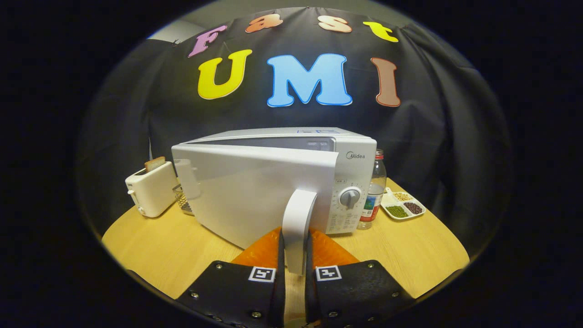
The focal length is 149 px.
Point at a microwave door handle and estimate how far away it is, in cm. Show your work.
Pixel: (299, 223)
Edge pixels: (281, 229), (308, 232)
Apparent size = √((308 - 281)² + (232 - 229)²) = 27 px
True size ≈ 2.2 cm
Distance from the camera = focal length · true size / apparent size = 149 · 2.2 / 27 = 12.1 cm
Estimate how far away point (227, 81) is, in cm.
52.4
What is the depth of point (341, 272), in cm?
6.2
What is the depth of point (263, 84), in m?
0.527
